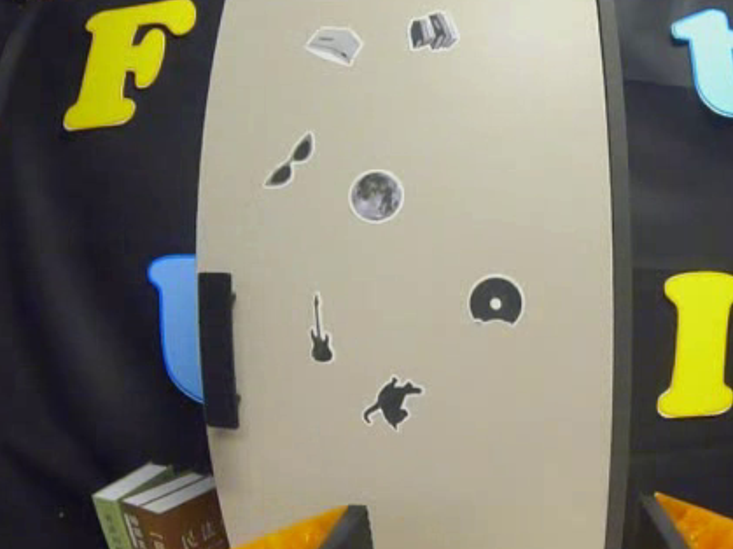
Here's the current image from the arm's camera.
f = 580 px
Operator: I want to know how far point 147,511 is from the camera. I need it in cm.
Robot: 60.8cm or so.
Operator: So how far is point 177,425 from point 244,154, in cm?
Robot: 60.0cm or so.
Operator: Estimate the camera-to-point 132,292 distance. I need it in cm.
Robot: 86.9cm, roughly.
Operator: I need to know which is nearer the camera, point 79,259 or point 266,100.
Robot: The nearer one is point 266,100.
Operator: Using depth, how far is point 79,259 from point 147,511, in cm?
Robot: Roughly 47.5cm in a straight line.
